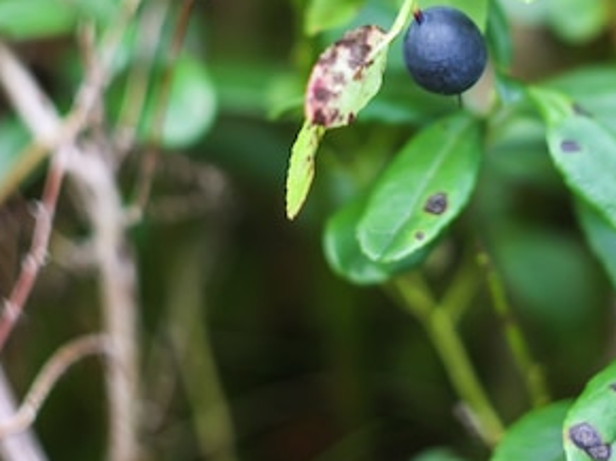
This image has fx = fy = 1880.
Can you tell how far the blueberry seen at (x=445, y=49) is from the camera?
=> 15.9 cm.
